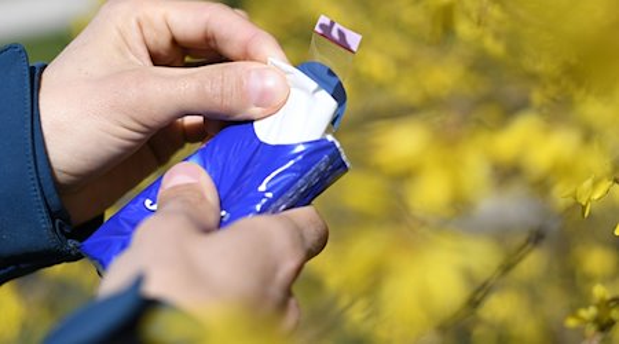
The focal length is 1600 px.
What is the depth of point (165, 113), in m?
0.680
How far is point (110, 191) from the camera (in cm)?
76.0
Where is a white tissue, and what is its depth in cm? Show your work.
Position in the image: (297, 112)
Opposite edges: (278, 143), (315, 83)
Size in the image = sqrt((315 - 278)^2 + (143 - 83)^2) = 70 px
Physical size ≈ 2.7 cm
Distance from the camera = focal length * physical size / size in the image = 1600 * 2.7 / 70 = 61.7 cm
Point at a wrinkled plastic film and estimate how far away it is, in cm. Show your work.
Position in the image: (255, 161)
Opposite edges: (90, 258), (345, 103)
Size in the image = sqrt((345 - 90)^2 + (258 - 103)^2) = 298 px
Physical size ≈ 11.1 cm
Distance from the camera = focal length * physical size / size in the image = 1600 * 11.1 / 298 = 59.6 cm
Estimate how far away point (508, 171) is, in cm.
89.3
